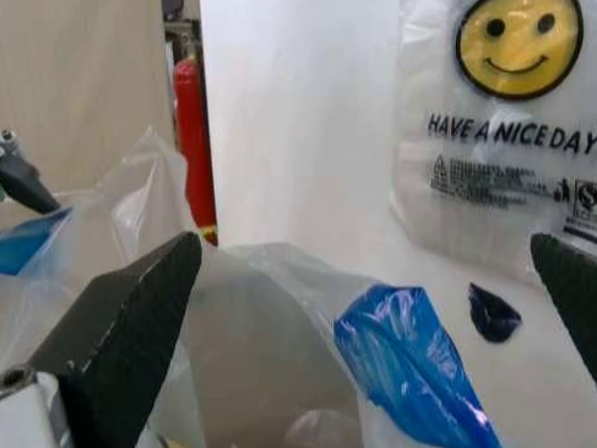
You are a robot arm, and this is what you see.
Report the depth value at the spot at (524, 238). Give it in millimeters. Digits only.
408

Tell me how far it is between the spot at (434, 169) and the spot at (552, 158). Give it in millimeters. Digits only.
134

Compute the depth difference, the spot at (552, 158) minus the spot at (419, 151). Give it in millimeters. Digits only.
-123

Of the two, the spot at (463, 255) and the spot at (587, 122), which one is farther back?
spot at (463, 255)

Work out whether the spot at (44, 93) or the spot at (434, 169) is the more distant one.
spot at (44, 93)

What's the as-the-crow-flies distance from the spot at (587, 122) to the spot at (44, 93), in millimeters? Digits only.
2043

